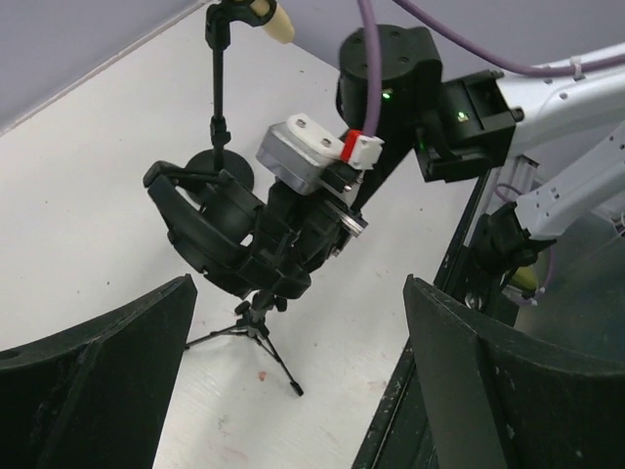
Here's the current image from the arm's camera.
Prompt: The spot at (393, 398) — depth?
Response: 53.8 centimeters

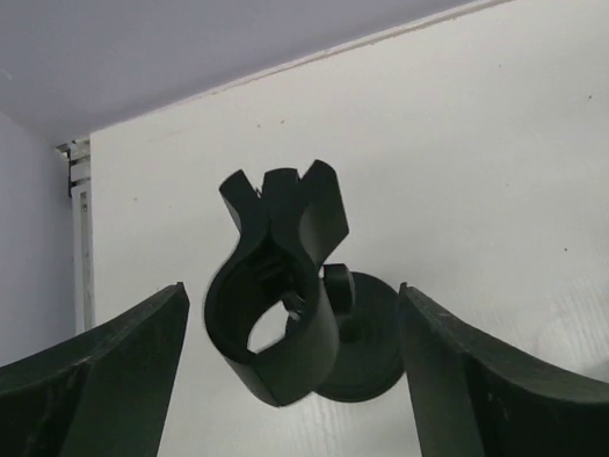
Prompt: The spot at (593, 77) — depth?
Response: 43.2 centimeters

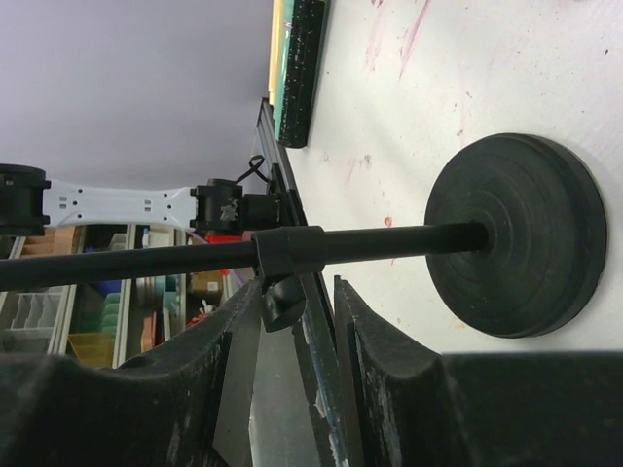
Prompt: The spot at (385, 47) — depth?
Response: 35.0 centimeters

